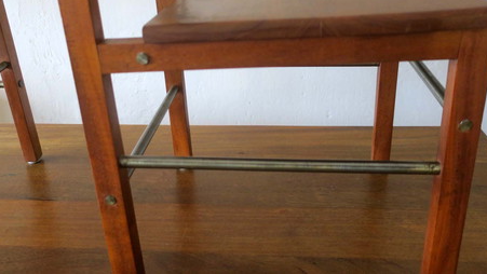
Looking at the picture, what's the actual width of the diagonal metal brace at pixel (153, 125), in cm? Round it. 1
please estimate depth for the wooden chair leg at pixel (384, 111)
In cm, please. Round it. 102
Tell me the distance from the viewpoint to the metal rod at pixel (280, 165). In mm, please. 737
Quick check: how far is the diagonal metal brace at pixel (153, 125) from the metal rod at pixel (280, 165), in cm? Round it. 20
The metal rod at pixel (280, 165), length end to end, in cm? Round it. 35
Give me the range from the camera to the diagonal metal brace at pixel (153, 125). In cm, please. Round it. 87
